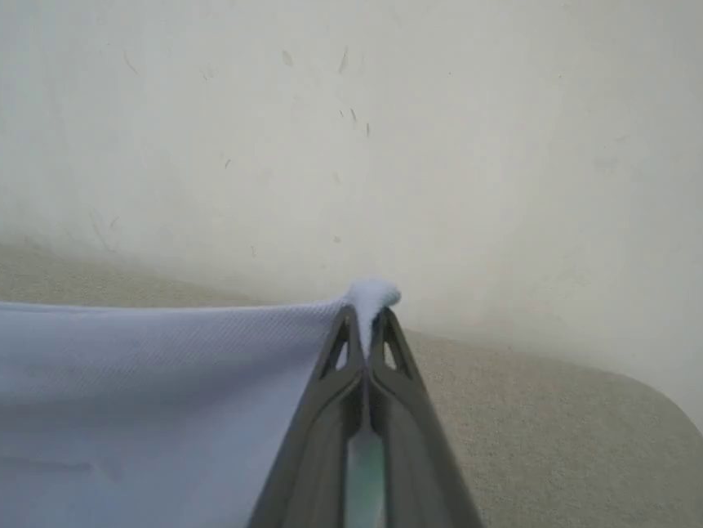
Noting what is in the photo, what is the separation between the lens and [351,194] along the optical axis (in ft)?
1.708

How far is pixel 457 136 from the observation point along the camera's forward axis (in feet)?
1.481

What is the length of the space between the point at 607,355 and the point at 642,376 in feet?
0.208

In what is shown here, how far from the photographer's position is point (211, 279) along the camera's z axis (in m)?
0.656

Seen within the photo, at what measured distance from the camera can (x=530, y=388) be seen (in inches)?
15.90

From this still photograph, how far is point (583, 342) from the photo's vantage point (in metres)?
0.556

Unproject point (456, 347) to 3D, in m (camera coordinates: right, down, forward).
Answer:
(0.117, 0.094, 0.450)

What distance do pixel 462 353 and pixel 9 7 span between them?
68.9cm

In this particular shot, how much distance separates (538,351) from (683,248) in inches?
8.99

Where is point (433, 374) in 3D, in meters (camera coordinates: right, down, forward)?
(0.082, 0.111, 0.402)

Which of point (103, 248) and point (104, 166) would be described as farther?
point (103, 248)

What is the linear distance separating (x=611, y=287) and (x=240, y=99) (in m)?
0.521

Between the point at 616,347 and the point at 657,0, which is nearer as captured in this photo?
the point at 657,0

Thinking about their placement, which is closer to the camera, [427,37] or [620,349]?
[427,37]

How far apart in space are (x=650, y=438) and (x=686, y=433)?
0.051 meters

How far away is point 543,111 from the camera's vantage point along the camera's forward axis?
418mm

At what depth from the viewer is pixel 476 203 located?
0.488 meters

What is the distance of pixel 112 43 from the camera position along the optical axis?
487 mm

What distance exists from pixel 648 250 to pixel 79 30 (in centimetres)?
73.9

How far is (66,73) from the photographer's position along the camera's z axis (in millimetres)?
523

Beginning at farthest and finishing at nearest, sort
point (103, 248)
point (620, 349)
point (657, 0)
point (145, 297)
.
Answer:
point (103, 248) > point (620, 349) > point (145, 297) > point (657, 0)

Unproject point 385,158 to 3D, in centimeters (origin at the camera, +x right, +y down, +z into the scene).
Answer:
(4.1, -12.7, 48.5)

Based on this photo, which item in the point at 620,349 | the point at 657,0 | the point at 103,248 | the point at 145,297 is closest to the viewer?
the point at 657,0
